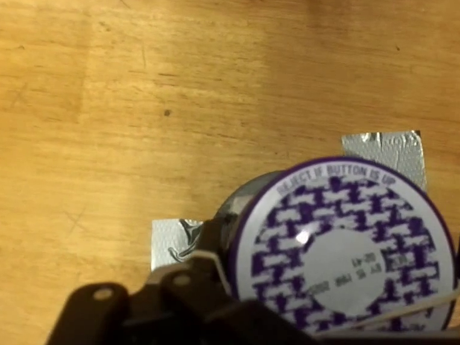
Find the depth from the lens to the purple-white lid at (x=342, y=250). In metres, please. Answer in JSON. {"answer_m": 0.124}
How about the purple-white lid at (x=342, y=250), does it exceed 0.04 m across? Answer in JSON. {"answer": true}
